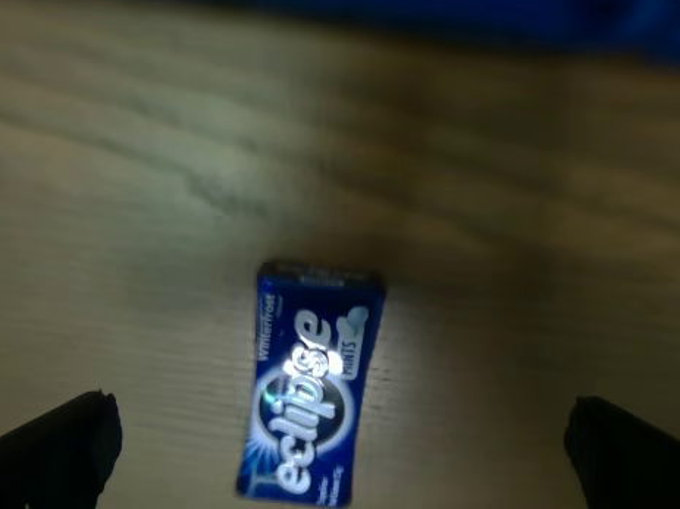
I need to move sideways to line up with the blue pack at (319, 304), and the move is 0.4 inches to the left.
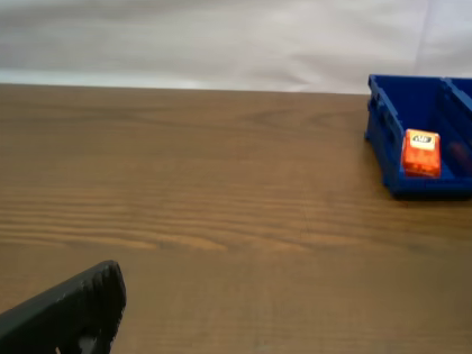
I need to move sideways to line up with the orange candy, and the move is 4.8 inches to the right.
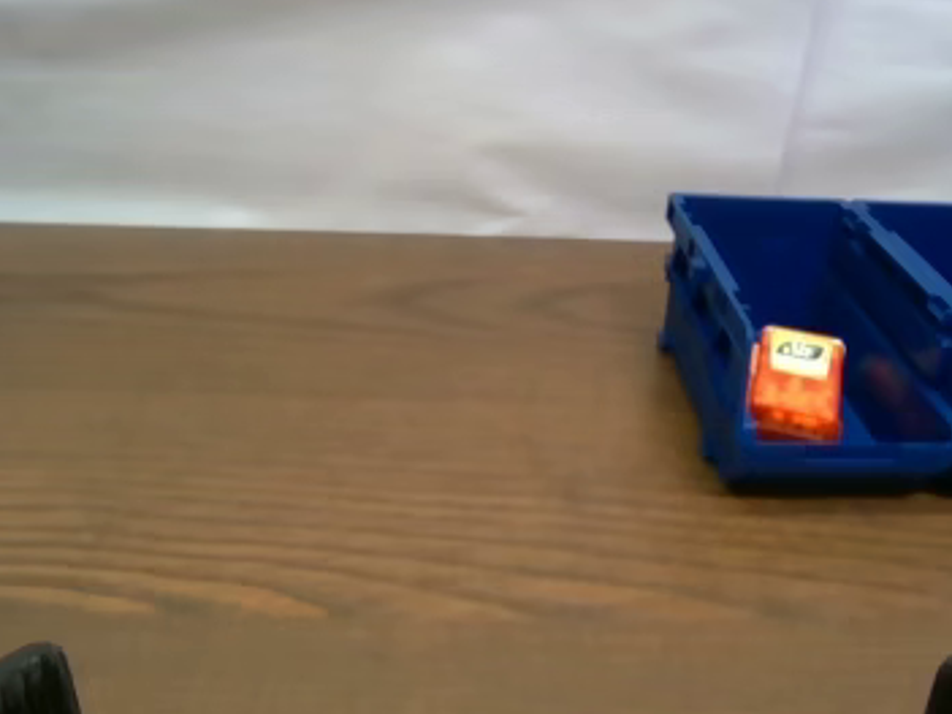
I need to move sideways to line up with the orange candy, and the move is 4.9 inches to the right.
